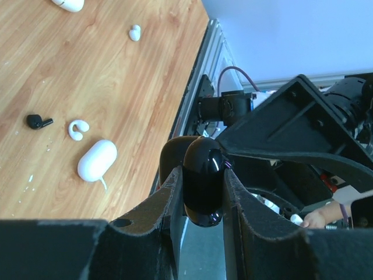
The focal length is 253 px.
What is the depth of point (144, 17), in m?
0.47
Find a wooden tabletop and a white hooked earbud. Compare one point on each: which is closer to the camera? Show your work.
Wooden tabletop: pixel (42, 70), depth: about 30.1 cm
White hooked earbud: pixel (77, 129), depth: about 33.9 cm
Depths: 30.1 < 33.9
Closer to the camera: wooden tabletop
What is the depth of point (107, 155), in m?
0.36
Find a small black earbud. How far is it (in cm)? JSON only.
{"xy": [37, 122], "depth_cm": 28.5}
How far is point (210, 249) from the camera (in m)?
0.72
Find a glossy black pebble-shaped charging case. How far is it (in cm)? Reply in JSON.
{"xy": [204, 201], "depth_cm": 13.6}
